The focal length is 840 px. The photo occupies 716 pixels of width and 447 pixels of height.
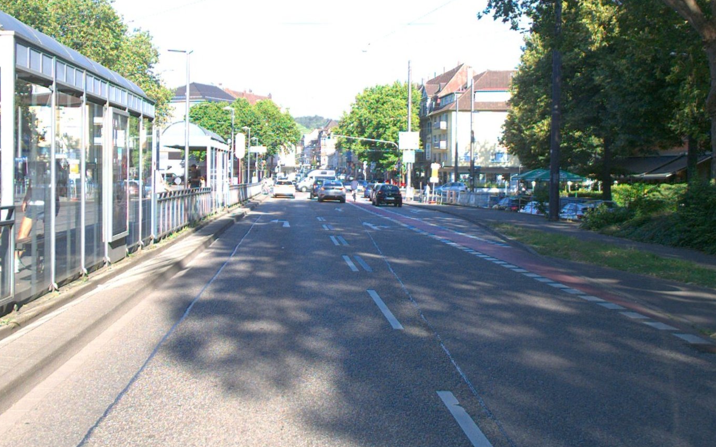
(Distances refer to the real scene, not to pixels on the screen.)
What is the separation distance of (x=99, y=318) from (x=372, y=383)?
314cm

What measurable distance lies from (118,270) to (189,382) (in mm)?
5658

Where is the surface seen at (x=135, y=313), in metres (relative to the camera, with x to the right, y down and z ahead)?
(-2.53, 0.98, 9.52)

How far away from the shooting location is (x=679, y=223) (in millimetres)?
20939

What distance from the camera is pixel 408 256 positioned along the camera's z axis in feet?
57.5

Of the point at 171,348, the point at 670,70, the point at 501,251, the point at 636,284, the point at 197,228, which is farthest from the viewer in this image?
the point at 670,70

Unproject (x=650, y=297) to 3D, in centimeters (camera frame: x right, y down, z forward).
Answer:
(414, 99, 1228)

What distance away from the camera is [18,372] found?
6.02 m

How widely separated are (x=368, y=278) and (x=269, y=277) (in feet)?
5.18

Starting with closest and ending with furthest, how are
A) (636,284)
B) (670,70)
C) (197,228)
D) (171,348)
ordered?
(171,348) < (636,284) < (197,228) < (670,70)

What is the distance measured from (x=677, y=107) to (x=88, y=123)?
1932 centimetres

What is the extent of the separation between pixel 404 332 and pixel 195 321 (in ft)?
7.37

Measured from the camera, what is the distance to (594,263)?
16.7m

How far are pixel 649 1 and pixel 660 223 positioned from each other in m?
7.09

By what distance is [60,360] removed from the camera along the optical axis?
22.1ft

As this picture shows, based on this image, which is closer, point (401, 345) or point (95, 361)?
point (95, 361)

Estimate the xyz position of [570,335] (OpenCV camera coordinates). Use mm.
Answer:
(2174, 1088, 8826)

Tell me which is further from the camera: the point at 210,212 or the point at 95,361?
the point at 210,212

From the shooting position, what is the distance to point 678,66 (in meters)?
24.4

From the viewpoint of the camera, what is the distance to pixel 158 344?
7.83 metres

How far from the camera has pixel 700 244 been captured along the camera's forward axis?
19979mm

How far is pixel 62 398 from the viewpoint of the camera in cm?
586
